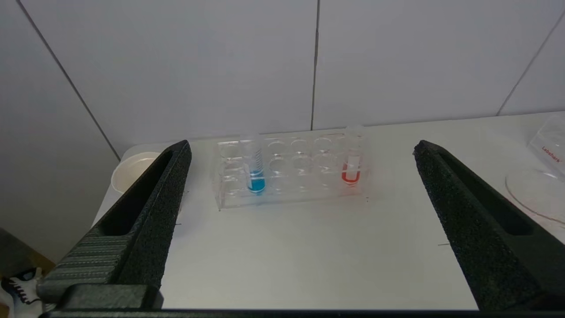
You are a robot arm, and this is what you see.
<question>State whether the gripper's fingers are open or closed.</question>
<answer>Open</answer>
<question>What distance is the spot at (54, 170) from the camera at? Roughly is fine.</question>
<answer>63 centimetres</answer>
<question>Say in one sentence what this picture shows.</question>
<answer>A gripper's view of a white tabletop with a transparent rack holding two tubes, one with blue contents and one with red.</answer>
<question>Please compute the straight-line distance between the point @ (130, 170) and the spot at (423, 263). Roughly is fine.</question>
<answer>44 centimetres</answer>
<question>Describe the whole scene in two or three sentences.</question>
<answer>A clear rack with rows of round holes stands on a white table against pale wall panels, holding one tube with blue at its lower end and another with red. A whitish round container sits to the left, and some clear items lie near the right edge. Two dark gripper fingers reach in from the sides of the view.</answer>
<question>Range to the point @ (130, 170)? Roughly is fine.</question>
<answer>42 centimetres</answer>
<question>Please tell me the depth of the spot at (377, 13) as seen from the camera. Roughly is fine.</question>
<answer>43 centimetres</answer>
